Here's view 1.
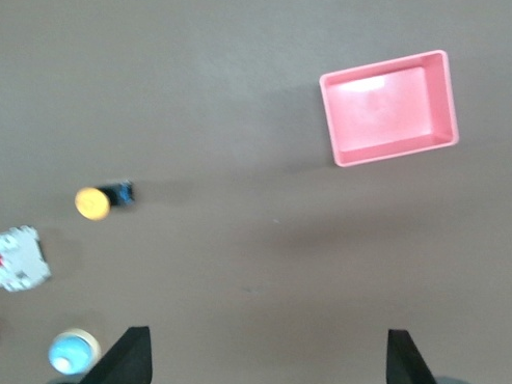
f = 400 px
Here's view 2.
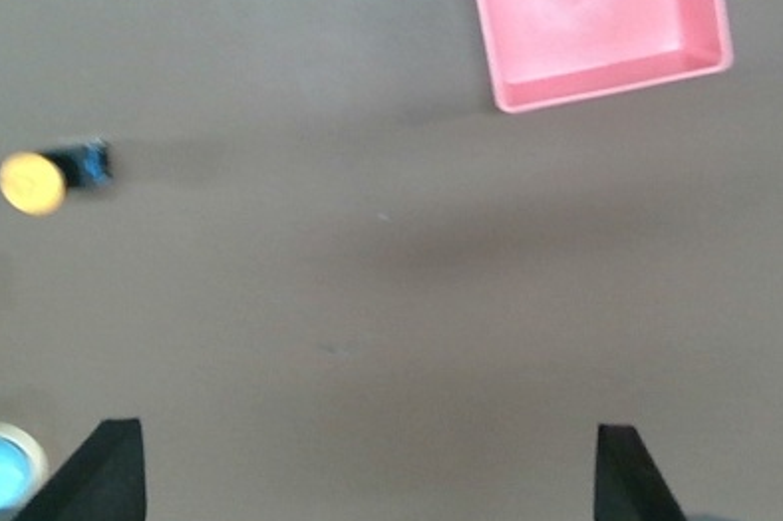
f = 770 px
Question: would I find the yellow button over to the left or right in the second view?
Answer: left

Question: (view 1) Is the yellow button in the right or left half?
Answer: left

